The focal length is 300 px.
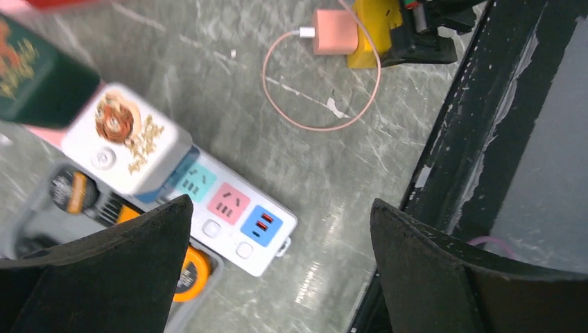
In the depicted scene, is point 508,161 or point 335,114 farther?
point 508,161

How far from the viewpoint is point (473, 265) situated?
69mm

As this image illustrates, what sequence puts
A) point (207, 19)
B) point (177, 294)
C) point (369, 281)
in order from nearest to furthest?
point (177, 294) → point (207, 19) → point (369, 281)

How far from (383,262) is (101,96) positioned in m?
0.190

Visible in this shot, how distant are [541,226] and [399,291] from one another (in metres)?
0.402

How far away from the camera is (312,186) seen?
355 millimetres

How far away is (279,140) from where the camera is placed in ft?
1.142

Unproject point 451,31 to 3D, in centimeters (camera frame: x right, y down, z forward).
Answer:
(19.7, -17.0, 37.0)

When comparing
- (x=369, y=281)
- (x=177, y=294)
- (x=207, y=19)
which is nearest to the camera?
(x=177, y=294)

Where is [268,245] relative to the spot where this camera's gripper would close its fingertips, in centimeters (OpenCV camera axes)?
(-2.0, 6.5, 17.0)

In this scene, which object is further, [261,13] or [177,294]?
[261,13]

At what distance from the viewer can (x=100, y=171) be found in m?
0.186

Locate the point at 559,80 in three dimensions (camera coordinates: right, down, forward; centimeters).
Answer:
(34.6, -11.4, 38.5)

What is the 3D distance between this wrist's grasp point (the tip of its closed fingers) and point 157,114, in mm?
106

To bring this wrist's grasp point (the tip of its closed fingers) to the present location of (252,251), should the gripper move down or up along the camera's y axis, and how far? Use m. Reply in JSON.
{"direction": "down", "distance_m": 0.070}

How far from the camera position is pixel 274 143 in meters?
0.348

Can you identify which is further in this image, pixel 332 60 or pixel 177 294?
pixel 332 60

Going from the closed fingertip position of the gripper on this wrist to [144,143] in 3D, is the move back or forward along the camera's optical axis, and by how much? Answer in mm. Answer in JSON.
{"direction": "forward", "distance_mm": 41}

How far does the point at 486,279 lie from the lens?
0.060 meters

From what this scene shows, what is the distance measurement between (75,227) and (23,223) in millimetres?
51

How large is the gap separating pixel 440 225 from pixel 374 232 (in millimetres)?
277

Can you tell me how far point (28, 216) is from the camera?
304 mm

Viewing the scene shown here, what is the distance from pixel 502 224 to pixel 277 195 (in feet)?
0.955

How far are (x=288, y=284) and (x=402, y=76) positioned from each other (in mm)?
285

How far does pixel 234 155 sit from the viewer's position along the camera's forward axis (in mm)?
343

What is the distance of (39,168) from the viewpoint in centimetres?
31.8

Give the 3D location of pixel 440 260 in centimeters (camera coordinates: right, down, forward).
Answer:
(3.9, 2.4, 7.8)
